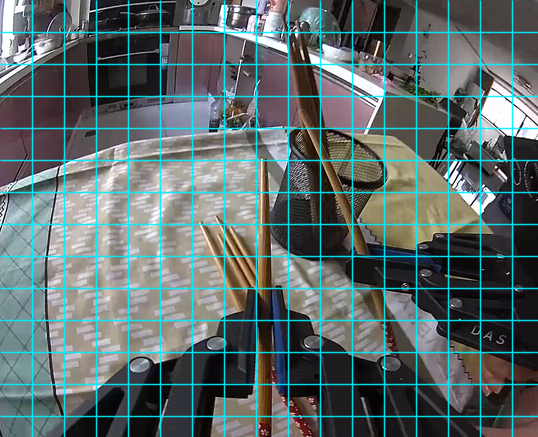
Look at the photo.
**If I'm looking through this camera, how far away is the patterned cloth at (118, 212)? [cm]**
22.2

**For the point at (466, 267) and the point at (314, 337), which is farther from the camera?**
point at (466, 267)

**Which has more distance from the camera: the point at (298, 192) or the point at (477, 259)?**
point at (298, 192)

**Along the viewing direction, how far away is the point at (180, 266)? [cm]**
20.1

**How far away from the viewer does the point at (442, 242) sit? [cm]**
14.8

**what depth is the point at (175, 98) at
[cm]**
210.8

